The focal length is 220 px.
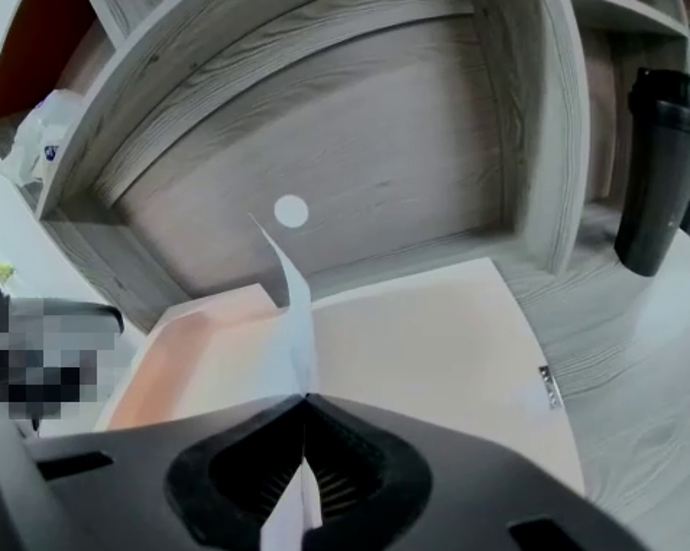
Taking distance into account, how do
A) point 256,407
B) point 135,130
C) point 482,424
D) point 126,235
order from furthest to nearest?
point 126,235
point 135,130
point 482,424
point 256,407

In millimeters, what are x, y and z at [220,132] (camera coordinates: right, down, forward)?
(-150, -185, 222)

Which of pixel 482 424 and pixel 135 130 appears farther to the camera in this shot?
pixel 135 130

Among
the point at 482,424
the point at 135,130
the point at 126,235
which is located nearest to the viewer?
the point at 482,424

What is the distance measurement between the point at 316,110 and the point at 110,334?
291mm

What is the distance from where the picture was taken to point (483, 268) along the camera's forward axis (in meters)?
0.244

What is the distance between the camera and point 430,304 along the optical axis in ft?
0.780

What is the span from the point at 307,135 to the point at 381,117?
3.47 inches

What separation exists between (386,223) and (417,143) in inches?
4.40

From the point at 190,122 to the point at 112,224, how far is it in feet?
0.826

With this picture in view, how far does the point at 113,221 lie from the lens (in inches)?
10.29

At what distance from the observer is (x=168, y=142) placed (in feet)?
0.692

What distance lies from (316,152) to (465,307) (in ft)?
0.803

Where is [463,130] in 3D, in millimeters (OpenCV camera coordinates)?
(148, -175, 231)

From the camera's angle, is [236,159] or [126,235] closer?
[236,159]

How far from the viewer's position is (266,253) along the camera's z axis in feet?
1.118

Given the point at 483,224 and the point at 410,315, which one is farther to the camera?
the point at 483,224

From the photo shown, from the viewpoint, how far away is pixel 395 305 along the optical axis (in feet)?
0.832

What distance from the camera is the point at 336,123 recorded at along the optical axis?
230 millimetres

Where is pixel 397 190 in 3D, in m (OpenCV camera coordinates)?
(0.070, -0.112, 0.282)

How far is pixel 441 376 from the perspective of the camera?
17.9cm

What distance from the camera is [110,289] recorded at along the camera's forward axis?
9.50 inches

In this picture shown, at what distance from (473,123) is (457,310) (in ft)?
0.726
